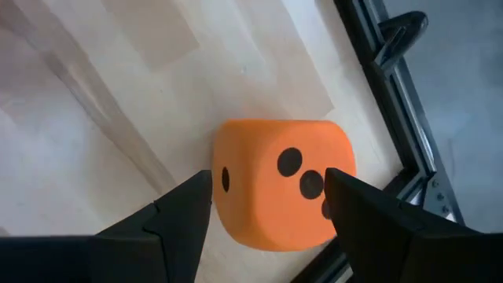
Operator: How big is the gap between the gripper tips and the orange die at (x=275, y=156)?
A: 1.9 cm
B: 3.7 cm
Robot: B
